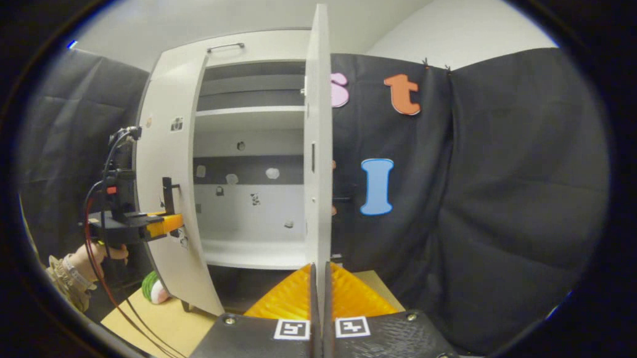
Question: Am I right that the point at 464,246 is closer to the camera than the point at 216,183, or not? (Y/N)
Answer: Y.

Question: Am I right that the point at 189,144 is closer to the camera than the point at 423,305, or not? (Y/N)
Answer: Y.

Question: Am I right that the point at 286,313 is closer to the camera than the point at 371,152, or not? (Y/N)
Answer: Y.

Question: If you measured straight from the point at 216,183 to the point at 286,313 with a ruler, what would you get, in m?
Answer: I'd say 0.768 m.

